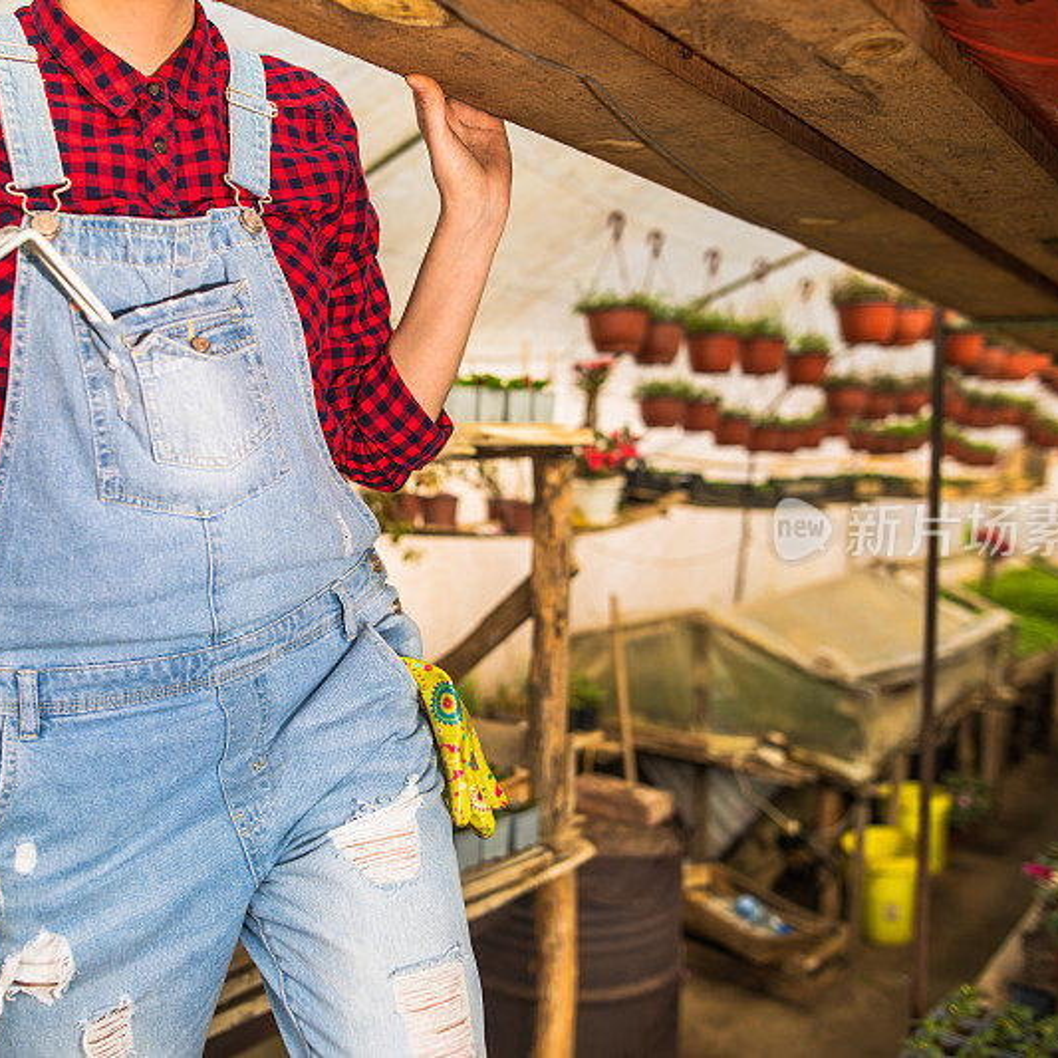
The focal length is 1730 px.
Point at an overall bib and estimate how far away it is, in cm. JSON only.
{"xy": [185, 658], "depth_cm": 137.9}
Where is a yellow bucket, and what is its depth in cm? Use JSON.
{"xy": [888, 884], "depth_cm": 445.0}
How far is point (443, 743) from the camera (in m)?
1.498
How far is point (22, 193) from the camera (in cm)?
133.4
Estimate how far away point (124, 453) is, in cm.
133.7
